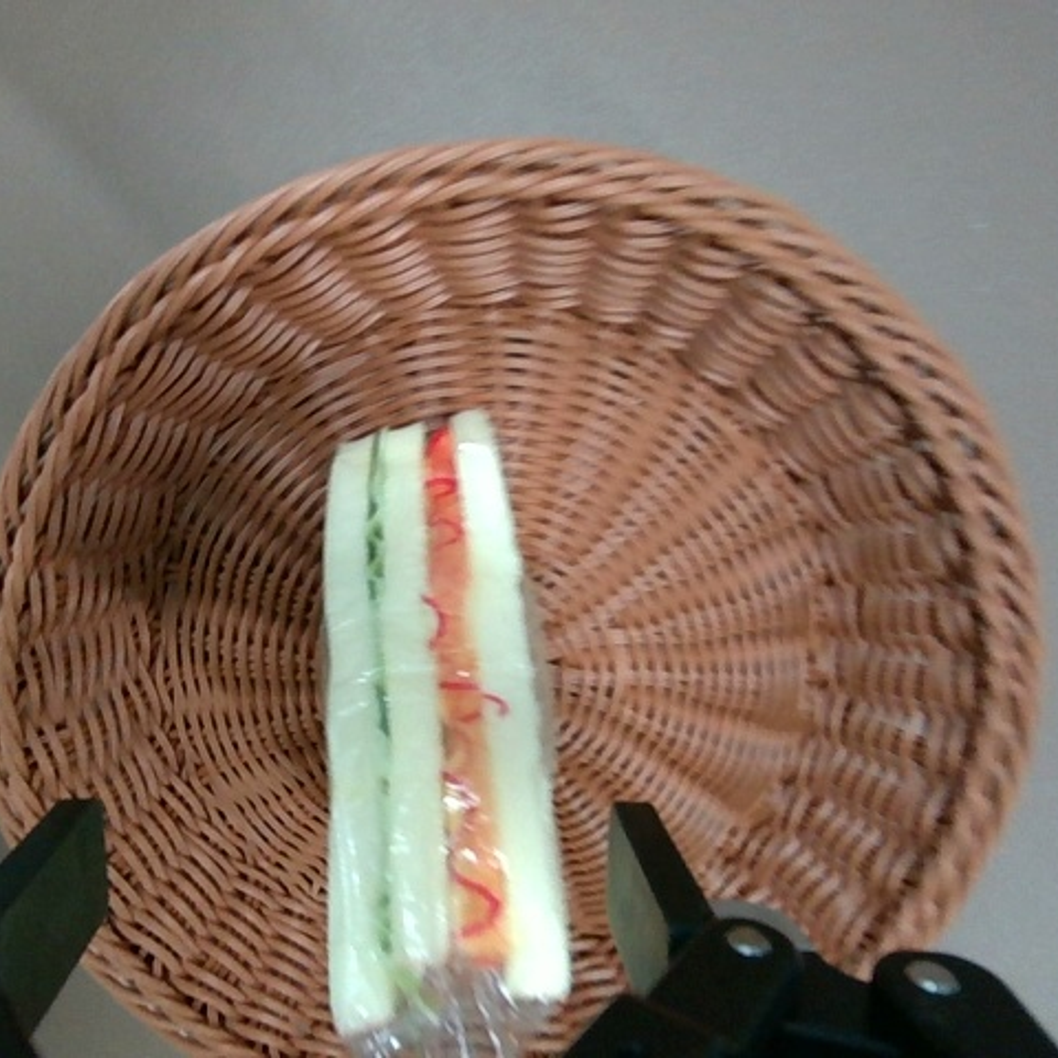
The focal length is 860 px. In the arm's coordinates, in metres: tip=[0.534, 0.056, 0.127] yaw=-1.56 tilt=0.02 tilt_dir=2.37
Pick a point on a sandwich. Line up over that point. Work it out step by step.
Sandwich: pixel (444, 706)
Where the gripper would land: (374, 750)
Error right in the image: about 0.015 m
Error up in the image: about 0.009 m
Image right, in the arm's axes = (cos(yaw), sin(yaw)) = (cos(-1.56), sin(-1.56)) = (0.011, -1.000)
Image up, in the arm's axes = (-sin(yaw), cos(yaw)) = (1.000, 0.011)
Move = error right * image right + error up * image up = 0.015 * (0.011, -1.000) + 0.009 * (1.000, 0.011) = (0.009, -0.015) m
New position = tip + move = (0.534, 0.056) + (0.009, -0.015) = (0.543, 0.041) m
Distance to move = sqrt(0.009^2 + (-0.015)^2) = 0.017 m
Lined up already (within 0.02 m)? 0.017 < 0.02, so yes
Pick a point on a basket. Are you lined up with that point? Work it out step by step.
Basket: pixel (159, 574)
Where the gripper would land: (374, 750)
Error right in the image: about -0.074 m
Error up in the image: about 0.022 m
Image right, in the arm's axes = (cos(yaw), sin(yaw)) = (cos(-1.56), sin(-1.56)) = (0.011, -1.000)
Image up, in the arm's axes = (-sin(yaw), cos(yaw)) = (1.000, 0.011)
Move = error right * image right + error up * image up = -0.074 * (0.011, -1.000) + 0.022 * (1.000, 0.011) = (0.021, 0.074) m
New position = tip + move = (0.534, 0.056) + (0.021, 0.074) = (0.555, 0.130) m
Distance to move = sqrt(0.021^2 + 0.074^2) = 0.077 m
Lined up (within 0.02 m)? 0.077 >= 0.02, so no
